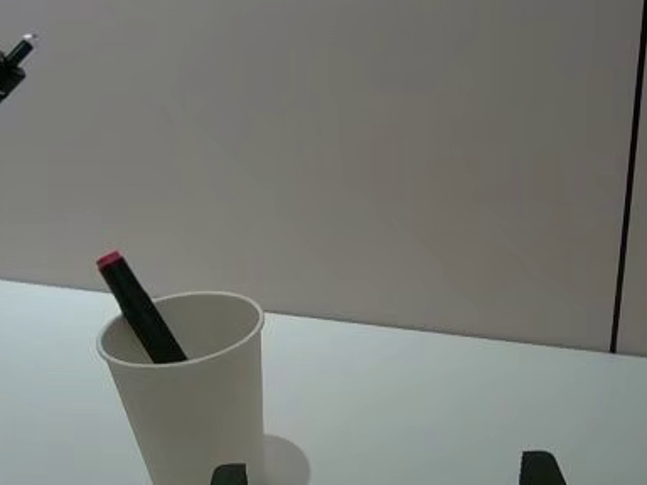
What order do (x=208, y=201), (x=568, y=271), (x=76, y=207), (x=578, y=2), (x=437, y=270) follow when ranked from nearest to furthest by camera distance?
(x=578, y=2), (x=568, y=271), (x=437, y=270), (x=208, y=201), (x=76, y=207)

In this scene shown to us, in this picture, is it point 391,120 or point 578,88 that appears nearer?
point 578,88

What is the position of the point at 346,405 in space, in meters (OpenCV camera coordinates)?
(0.017, 0.119, 0.478)

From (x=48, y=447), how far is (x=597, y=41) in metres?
0.466

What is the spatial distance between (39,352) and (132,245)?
0.450ft

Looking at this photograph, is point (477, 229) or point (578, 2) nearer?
point (578, 2)

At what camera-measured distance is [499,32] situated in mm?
465

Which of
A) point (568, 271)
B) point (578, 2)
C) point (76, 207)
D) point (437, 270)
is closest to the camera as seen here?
point (578, 2)

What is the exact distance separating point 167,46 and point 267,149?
119mm

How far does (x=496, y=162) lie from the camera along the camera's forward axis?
0.499m

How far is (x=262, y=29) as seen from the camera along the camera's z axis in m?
0.537

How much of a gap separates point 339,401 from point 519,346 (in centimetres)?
16.3

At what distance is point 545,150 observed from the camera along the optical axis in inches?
18.93

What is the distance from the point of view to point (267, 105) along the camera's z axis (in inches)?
22.03

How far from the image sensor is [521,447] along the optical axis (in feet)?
1.366

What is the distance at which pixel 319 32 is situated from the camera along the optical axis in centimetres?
52.0

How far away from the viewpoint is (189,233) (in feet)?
2.106

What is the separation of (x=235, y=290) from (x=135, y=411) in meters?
0.306

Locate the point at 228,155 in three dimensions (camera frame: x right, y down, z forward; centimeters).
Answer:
(-8.2, -7.5, 59.3)

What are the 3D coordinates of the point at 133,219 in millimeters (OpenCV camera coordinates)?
(-184, -21, 663)

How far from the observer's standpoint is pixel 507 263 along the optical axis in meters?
0.524

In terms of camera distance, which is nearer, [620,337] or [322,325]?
[620,337]

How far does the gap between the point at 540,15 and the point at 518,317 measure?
0.233m
